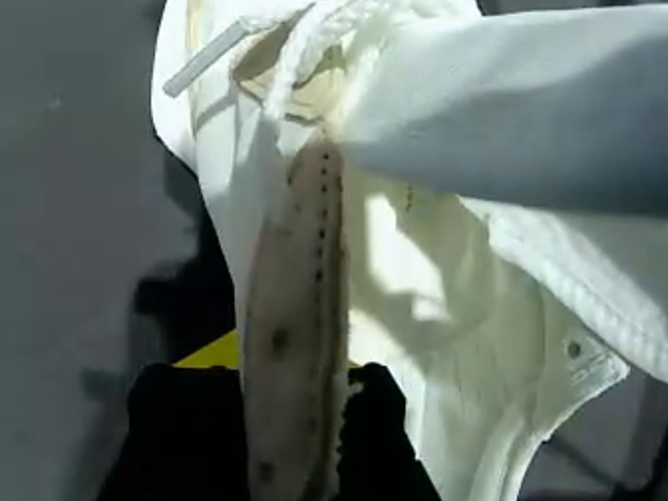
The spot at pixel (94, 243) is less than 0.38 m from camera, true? yes
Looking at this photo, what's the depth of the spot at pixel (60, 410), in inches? roughly 7.7 in
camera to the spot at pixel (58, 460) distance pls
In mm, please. roughly 195 mm
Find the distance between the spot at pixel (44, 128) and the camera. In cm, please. roughly 18.9 cm
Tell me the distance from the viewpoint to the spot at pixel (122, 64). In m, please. roughly 0.198 m
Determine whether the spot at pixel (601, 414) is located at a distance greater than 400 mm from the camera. no
